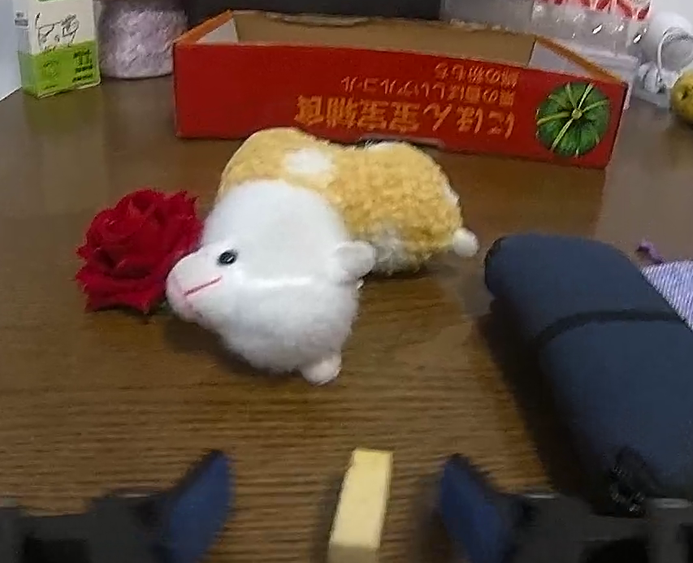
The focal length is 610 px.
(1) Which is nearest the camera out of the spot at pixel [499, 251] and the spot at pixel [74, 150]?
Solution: the spot at pixel [499, 251]
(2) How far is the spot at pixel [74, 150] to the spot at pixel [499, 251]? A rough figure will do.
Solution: 0.32 m
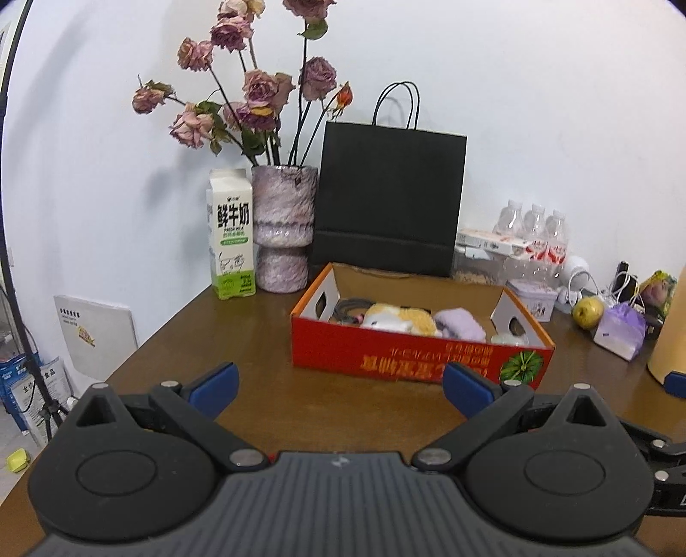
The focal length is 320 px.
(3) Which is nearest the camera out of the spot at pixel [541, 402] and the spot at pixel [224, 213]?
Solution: the spot at pixel [541, 402]
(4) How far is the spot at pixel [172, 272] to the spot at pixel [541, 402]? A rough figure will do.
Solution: 0.83 m
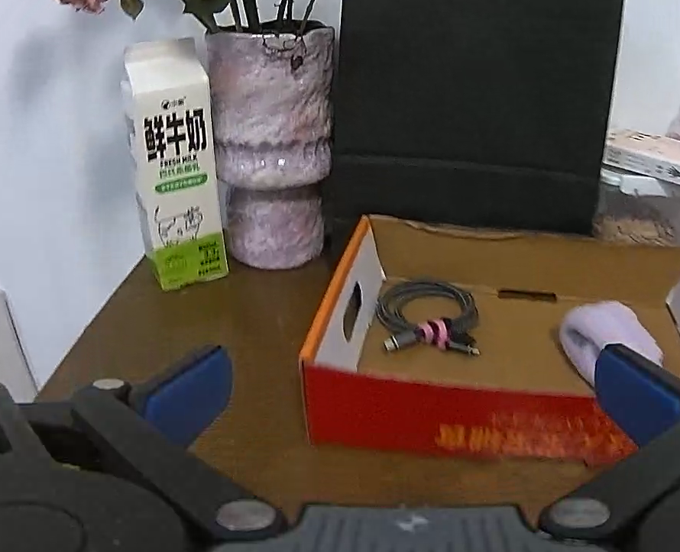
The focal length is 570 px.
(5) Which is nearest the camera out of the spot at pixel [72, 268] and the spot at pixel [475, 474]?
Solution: the spot at pixel [475, 474]
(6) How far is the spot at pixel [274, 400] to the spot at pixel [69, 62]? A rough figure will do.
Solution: 0.50 m
